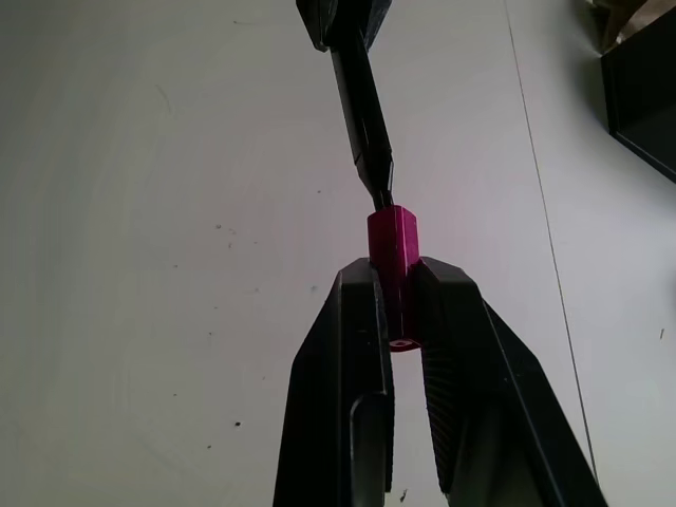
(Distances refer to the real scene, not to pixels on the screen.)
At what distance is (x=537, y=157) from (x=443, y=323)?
1.010 feet

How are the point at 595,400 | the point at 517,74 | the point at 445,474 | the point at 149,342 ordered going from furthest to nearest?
the point at 517,74, the point at 595,400, the point at 149,342, the point at 445,474

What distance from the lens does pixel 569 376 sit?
0.255 metres

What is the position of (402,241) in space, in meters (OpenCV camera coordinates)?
(0.016, -0.003, 0.097)

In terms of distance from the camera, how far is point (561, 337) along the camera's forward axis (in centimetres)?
26.4

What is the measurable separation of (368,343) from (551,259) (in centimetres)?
26.6

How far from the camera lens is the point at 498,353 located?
65 mm

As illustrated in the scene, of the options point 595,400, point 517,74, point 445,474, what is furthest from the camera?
point 517,74

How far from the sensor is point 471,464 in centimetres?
6.4

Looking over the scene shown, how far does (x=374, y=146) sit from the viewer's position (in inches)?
4.24

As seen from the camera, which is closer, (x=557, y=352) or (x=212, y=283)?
(x=212, y=283)

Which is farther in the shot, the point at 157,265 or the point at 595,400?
the point at 595,400

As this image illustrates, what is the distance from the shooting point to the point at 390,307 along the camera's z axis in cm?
9.2

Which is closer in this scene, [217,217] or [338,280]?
[338,280]

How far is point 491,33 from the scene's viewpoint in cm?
37.0

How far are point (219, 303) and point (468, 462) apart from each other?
133 mm

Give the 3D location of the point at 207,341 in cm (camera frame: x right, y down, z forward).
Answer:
(-5.1, 3.6, 16.9)

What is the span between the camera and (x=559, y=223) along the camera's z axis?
1.013 feet

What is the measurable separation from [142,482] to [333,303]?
116 millimetres

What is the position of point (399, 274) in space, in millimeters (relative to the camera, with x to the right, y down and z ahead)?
(15, 5, 95)

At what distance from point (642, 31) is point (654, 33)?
0.042 feet

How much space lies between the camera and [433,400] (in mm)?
76

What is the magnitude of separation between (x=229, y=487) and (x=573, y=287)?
252 millimetres
